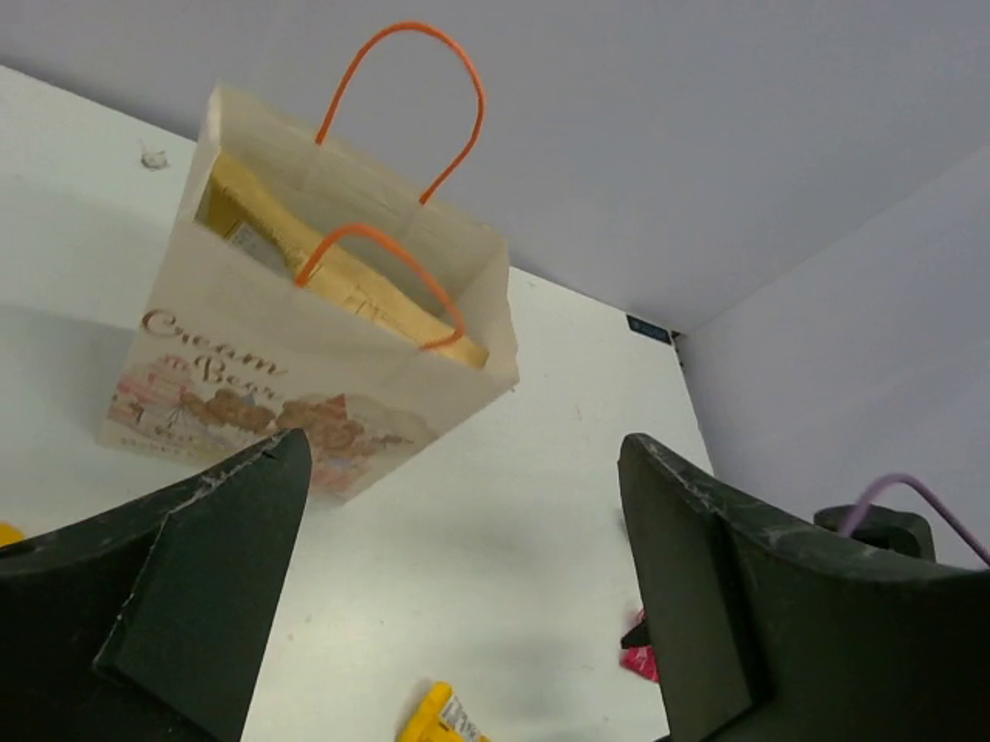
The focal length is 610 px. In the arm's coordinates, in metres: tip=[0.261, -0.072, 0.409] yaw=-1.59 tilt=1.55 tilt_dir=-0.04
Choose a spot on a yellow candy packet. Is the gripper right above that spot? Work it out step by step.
Yellow candy packet: at (444, 711)
Spot straight below the gripper: (132, 691)
Offset right in the picture ≈ 0.233 m
Offset up in the picture ≈ 0.007 m, ignoring height (the point only appears below the landing spot because of the viewpoint)
Picture right, in the arm's axes = (cos(yaw), sin(yaw)) = (cos(-1.59), sin(-1.59)) = (-0.019, -1.000)
Picture up, in the arm's axes = (-sin(yaw), cos(yaw)) = (1.000, -0.019)
Move = offset right × picture right + offset up × picture up = 0.233 × (-0.019, -1.000) + 0.007 × (1.000, -0.019) = (0.003, -0.233) m
Goal = tip + move = (0.261, -0.072) + (0.003, -0.233) = (0.264, -0.305) m
Length of the move = √(0.003² + (-0.233)²) = 0.233 m
Lined up (within 0.02 m)? 0.233 ≥ 0.02, so no
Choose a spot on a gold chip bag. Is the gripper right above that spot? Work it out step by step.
Gold chip bag: at (245, 215)
Spot straight below the gripper: (132, 691)
Offset right in the picture ≈ -0.055 m, ignoring height (the point only appears right of the landing spot because of the viewpoint)
Offset up in the picture ≈ 0.224 m
Picture right, in the arm's axes = (cos(yaw), sin(yaw)) = (cos(-1.59), sin(-1.59)) = (-0.019, -1.000)
Picture up, in the arm's axes = (-sin(yaw), cos(yaw)) = (1.000, -0.019)
Move = offset right × picture right + offset up × picture up = -0.055 × (-0.019, -1.000) + 0.224 × (1.000, -0.019) = (0.225, 0.051) m
Goal = tip + move = (0.261, -0.072) + (0.225, 0.051) = (0.486, -0.021) m
Length of the move = √(0.225² + 0.051²) = 0.231 m
Lined up (within 0.02 m)? 0.231 ≥ 0.02, so no
